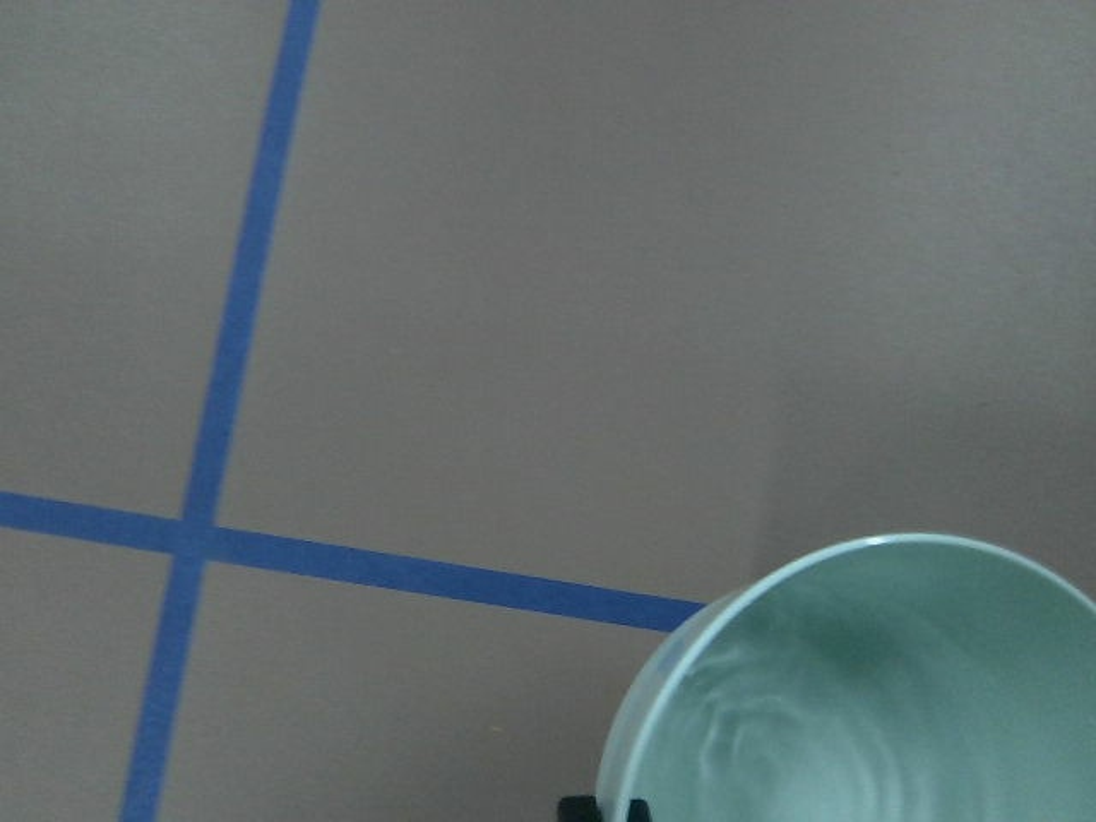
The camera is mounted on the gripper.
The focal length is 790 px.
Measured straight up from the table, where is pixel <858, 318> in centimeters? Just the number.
0.0
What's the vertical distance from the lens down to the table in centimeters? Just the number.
24.5
